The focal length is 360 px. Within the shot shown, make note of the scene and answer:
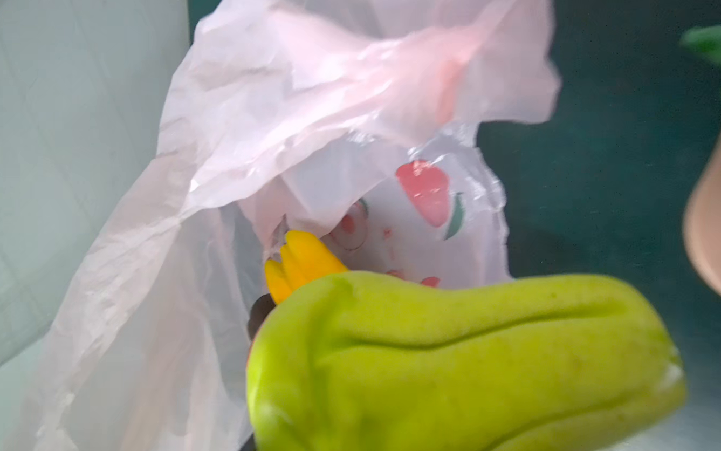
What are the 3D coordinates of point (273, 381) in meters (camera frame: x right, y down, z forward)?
(-0.016, 0.027, 0.067)

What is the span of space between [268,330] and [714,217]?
0.172 meters

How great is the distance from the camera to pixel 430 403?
6.5 cm

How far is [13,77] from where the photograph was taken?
20.00 inches

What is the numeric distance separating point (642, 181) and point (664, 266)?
0.143 feet

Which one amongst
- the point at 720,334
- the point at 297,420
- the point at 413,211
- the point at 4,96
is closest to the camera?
the point at 297,420

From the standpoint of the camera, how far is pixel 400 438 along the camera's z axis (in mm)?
63

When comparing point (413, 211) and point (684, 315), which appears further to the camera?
point (413, 211)

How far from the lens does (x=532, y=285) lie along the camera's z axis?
0.254 feet

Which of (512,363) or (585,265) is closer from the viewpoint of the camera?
(512,363)

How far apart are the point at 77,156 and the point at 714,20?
2.340 feet

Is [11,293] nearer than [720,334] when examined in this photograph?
No

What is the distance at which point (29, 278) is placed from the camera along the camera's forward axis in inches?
21.27

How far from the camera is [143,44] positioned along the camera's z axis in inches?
23.70

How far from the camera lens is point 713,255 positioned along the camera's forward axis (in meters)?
0.134

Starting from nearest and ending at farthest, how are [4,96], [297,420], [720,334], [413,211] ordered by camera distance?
[297,420]
[720,334]
[413,211]
[4,96]

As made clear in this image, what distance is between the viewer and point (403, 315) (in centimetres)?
7.3

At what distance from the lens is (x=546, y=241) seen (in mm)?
230

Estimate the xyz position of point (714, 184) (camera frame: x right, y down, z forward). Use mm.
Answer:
(140, -15, 141)

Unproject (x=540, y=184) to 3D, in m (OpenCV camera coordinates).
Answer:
(0.116, -0.024, 0.232)

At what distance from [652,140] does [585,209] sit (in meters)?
0.046

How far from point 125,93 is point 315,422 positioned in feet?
2.242
